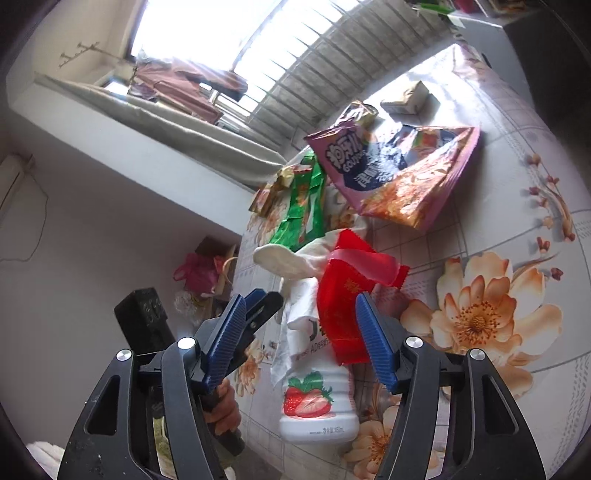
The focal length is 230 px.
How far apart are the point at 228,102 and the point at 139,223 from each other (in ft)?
4.908

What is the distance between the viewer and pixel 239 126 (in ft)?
6.574

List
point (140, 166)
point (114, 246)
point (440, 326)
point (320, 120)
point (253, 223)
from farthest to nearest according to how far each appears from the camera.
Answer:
point (320, 120)
point (114, 246)
point (140, 166)
point (253, 223)
point (440, 326)

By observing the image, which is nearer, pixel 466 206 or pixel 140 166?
pixel 466 206

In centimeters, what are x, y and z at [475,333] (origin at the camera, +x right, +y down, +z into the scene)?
(12.1, 6.4, 11.5)

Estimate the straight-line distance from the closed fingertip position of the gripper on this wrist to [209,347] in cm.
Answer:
6.4

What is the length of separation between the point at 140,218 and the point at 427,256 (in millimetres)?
1388

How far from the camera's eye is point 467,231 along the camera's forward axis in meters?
0.152

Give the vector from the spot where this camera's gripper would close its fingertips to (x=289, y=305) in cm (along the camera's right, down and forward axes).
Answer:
(-1.1, 1.4, 4.9)

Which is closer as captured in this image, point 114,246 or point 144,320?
point 144,320

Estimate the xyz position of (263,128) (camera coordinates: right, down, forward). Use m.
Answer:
(-0.402, -1.184, 2.131)

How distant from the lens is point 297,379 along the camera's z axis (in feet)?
0.493

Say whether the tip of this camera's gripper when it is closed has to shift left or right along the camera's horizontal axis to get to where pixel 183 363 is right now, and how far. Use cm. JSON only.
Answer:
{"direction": "left", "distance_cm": 4.3}

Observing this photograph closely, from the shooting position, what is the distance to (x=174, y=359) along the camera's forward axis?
6.4cm

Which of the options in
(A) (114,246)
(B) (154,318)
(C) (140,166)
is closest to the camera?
(B) (154,318)

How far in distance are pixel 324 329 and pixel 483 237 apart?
145 millimetres

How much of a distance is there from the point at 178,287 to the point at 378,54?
2255 millimetres

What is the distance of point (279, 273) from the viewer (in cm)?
19.2

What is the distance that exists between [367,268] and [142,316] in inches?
7.54

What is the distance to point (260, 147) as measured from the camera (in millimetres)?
1436

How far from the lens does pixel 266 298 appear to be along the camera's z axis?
200 millimetres

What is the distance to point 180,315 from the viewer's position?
1.236 m

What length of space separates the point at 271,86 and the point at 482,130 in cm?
205.5

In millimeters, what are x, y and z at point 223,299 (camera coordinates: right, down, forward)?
(-420, 304, 1145)

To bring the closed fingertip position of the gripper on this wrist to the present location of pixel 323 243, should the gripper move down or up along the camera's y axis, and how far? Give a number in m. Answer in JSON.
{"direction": "up", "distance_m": 0.035}

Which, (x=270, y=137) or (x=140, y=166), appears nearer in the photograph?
(x=140, y=166)

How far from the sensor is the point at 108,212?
1019 mm
